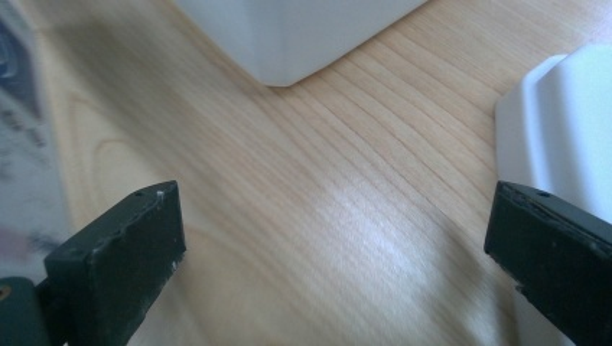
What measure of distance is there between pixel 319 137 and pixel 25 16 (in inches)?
6.45

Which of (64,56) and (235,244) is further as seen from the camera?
(64,56)

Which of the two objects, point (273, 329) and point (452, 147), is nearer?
point (273, 329)

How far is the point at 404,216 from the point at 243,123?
0.239 ft

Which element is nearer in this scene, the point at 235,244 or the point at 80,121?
the point at 235,244

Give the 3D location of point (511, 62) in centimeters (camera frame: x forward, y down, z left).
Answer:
(14.0, -5.0, -9.3)

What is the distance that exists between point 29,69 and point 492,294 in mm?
208

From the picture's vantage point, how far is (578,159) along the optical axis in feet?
0.297

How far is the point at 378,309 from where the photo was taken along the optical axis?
99 mm

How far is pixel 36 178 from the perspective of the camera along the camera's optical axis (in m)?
0.114

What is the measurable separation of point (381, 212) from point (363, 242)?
1.3 cm

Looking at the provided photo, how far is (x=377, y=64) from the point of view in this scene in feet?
0.462

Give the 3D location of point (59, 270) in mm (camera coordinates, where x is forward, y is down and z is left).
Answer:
(53, 17, 42)

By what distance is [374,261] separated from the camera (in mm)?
105

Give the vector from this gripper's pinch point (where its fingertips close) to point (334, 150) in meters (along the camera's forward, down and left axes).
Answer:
(0.011, -0.015, -0.002)

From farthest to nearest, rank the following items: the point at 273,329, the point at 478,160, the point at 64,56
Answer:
the point at 64,56
the point at 478,160
the point at 273,329

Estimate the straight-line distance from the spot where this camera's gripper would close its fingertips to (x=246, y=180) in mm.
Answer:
32

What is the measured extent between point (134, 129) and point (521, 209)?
0.135 m

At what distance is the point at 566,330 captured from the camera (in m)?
0.063

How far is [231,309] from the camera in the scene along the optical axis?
3.92 inches

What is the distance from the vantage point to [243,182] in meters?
0.118

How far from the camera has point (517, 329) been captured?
0.096 metres

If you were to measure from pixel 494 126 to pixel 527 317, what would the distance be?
0.234 feet

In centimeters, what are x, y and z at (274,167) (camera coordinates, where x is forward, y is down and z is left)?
(12.0, -0.2, 1.2)

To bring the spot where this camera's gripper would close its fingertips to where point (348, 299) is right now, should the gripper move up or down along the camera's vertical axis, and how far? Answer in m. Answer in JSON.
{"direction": "down", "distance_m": 0.034}

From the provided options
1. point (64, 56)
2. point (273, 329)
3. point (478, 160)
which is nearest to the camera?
point (273, 329)

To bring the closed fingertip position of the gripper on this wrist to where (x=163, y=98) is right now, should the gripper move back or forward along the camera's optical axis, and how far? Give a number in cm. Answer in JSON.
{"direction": "forward", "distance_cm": 2.2}
